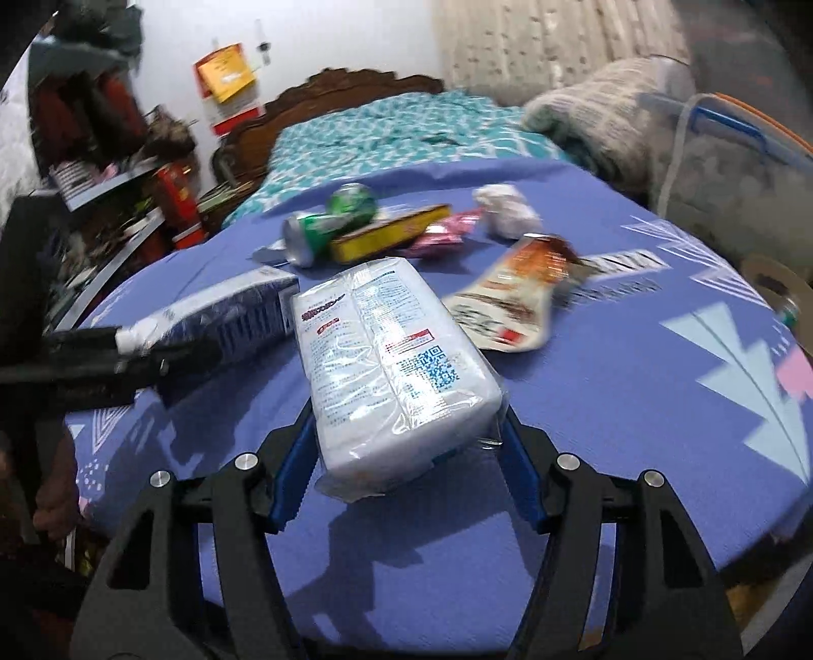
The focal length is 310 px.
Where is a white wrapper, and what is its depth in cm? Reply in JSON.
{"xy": [402, 388], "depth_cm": 10.0}
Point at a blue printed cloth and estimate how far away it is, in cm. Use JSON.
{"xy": [410, 140], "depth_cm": 112.3}
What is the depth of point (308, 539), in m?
0.113
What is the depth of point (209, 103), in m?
1.478
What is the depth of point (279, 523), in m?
0.059
